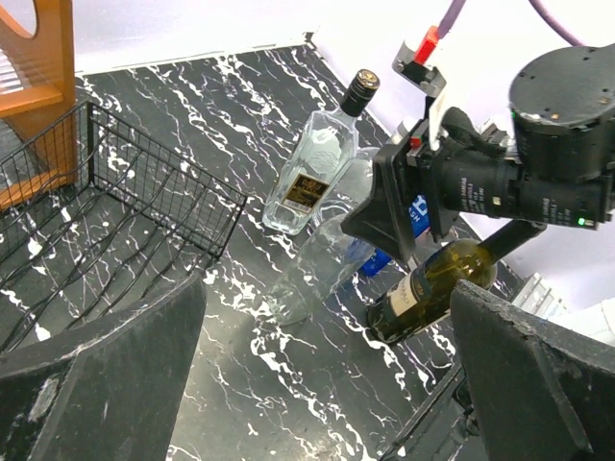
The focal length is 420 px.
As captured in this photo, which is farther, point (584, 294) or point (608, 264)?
point (584, 294)

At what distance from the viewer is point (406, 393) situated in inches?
22.92

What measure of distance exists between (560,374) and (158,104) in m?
0.716

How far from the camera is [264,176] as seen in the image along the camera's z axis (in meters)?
0.695

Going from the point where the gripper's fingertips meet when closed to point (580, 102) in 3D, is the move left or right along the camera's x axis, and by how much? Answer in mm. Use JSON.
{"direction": "right", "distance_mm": 133}

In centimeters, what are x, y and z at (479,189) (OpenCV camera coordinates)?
(12.2, -2.9, 28.7)

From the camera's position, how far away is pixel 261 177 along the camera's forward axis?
0.692m

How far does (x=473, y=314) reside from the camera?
121 millimetres

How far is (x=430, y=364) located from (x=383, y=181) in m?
0.429

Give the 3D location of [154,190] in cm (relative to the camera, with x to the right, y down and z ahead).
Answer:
(-21.5, -5.6, 59.9)

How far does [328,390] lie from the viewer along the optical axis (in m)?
0.540

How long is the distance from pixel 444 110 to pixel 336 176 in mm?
256

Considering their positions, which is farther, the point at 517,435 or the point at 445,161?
the point at 445,161

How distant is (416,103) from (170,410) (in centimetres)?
87.0

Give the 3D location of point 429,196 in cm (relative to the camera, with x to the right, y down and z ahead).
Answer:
(9.1, -2.5, 30.5)

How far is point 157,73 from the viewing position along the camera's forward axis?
28.50 inches

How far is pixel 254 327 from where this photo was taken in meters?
0.547

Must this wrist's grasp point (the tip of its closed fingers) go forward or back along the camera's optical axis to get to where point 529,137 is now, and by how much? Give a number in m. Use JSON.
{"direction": "forward", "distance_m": 0.075}

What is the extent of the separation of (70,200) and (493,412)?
0.563m

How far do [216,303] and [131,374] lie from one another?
1.497 ft

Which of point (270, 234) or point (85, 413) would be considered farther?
point (270, 234)

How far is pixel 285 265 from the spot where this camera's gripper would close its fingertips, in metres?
0.471

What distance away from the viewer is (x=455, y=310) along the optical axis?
0.455 feet

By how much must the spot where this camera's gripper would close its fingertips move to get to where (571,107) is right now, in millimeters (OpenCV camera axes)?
(128, -82, 55)

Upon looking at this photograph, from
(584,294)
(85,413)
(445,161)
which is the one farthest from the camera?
(584,294)

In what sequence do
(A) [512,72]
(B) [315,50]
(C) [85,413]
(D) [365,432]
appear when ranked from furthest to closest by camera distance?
(B) [315,50]
(A) [512,72]
(D) [365,432]
(C) [85,413]

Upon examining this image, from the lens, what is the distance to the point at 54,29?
0.377 m
